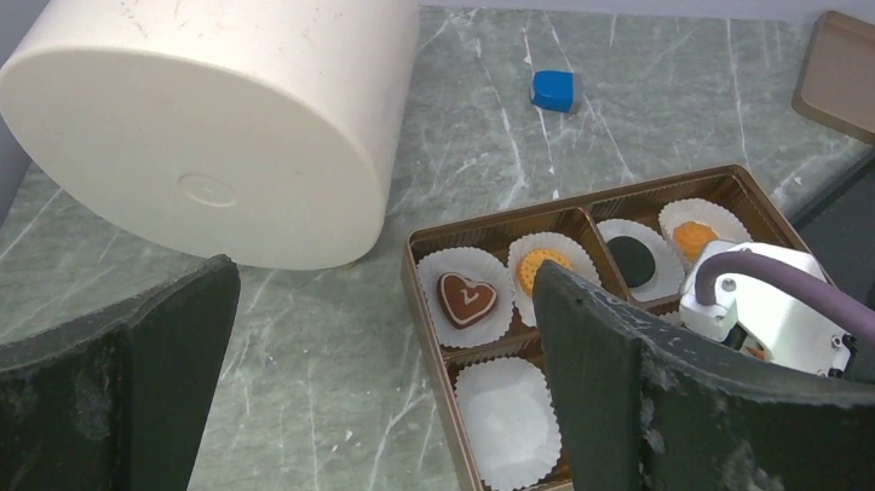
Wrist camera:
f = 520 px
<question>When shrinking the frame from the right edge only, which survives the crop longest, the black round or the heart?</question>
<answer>the heart</answer>
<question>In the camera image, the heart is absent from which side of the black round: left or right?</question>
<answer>right</answer>
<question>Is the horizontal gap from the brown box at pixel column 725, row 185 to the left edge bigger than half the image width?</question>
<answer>yes</answer>
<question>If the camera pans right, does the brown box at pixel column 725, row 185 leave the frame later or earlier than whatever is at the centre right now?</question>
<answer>later</answer>
